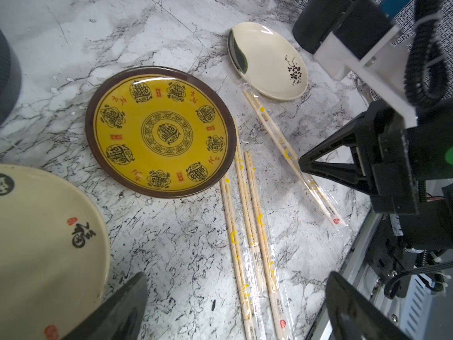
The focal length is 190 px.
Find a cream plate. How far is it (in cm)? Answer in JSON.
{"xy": [269, 64], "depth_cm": 31.8}
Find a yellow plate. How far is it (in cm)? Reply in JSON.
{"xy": [160, 124], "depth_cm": 20.8}
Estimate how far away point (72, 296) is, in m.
0.138
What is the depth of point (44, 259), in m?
0.139
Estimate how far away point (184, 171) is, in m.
0.201
